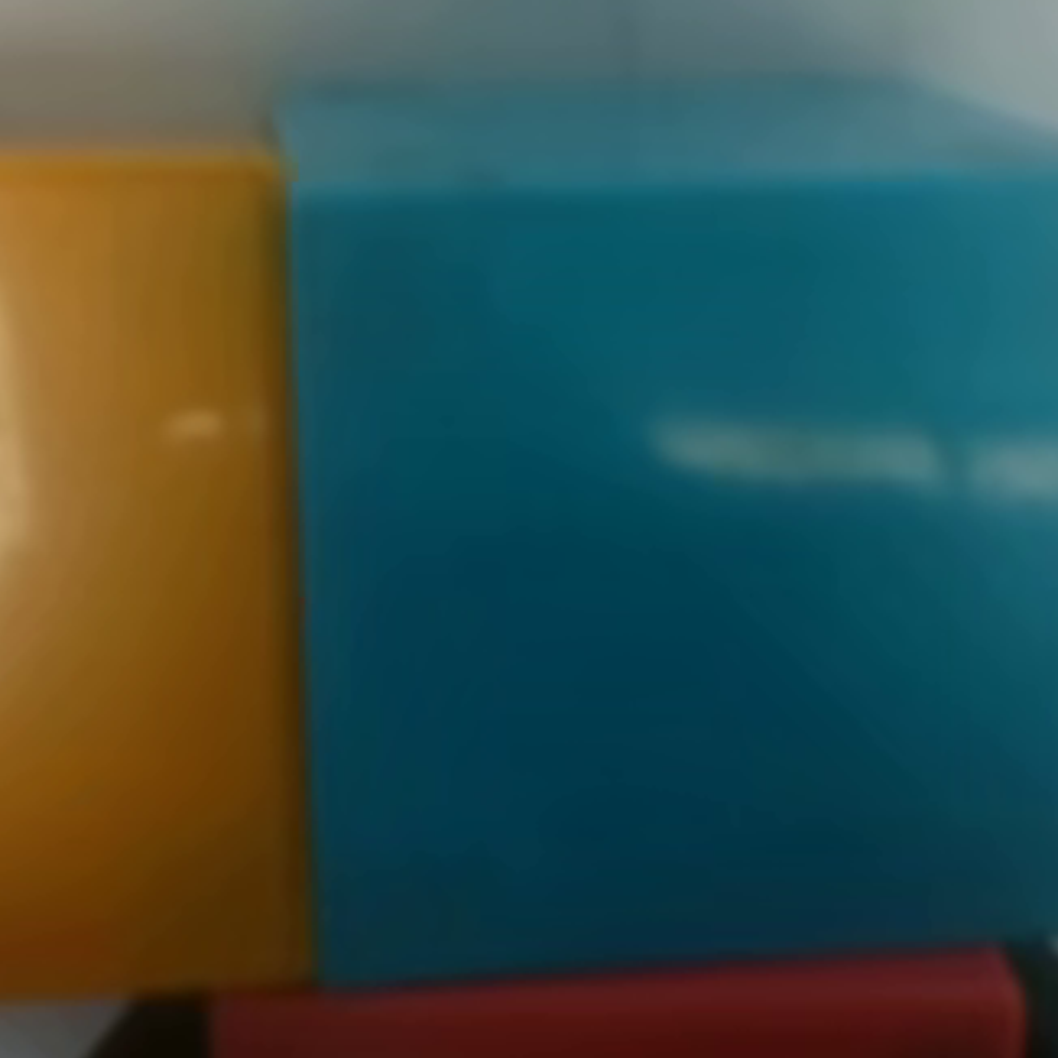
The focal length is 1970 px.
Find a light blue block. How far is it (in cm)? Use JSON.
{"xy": [718, 400], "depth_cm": 9.7}
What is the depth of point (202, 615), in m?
0.099
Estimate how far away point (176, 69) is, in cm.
11.9
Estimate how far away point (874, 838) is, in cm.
10.6
